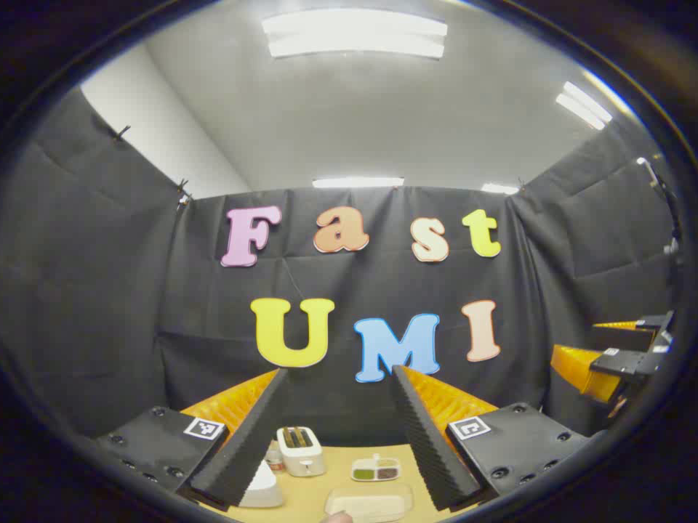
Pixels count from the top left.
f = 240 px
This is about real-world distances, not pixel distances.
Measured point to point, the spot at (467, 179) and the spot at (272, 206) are two hundred ninety-six centimetres apart.
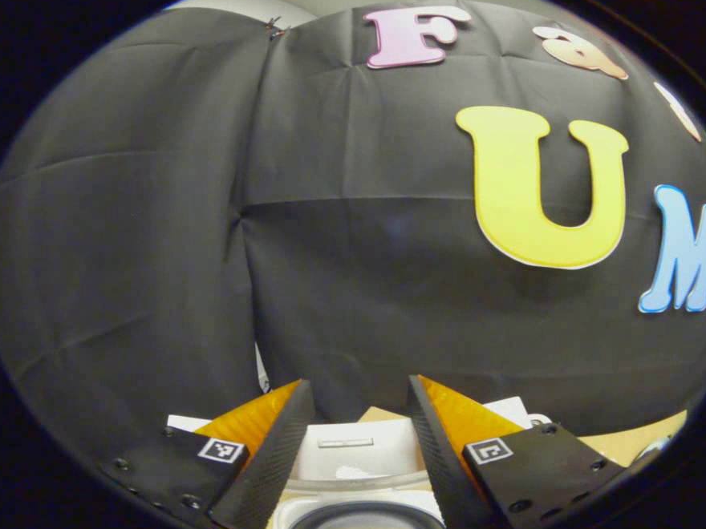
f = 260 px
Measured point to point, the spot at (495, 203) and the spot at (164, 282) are sixty-nine centimetres apart.
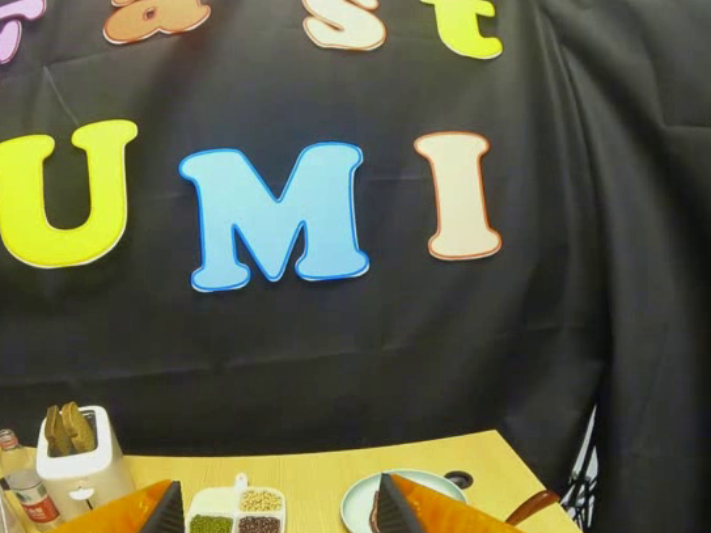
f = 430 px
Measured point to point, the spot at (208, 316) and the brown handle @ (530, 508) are sixty-eight centimetres apart.
